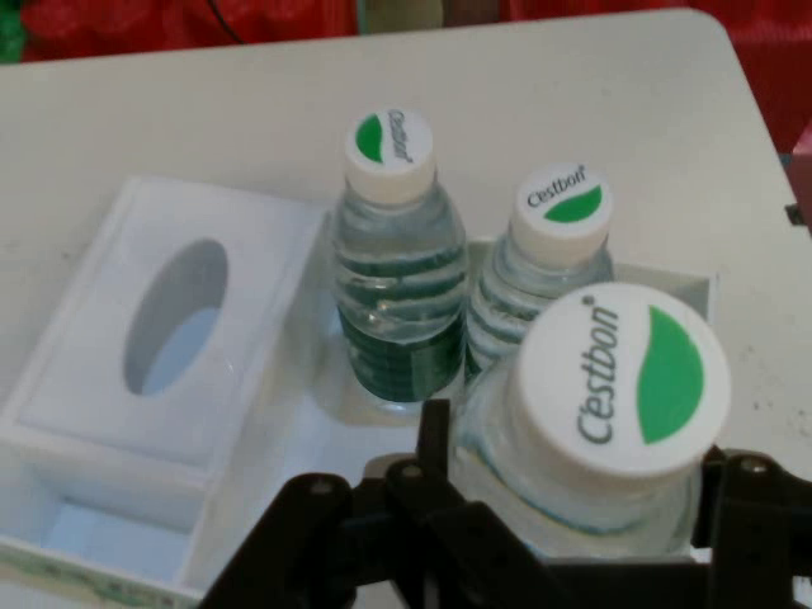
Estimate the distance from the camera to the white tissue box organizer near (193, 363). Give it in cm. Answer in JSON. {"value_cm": 35}
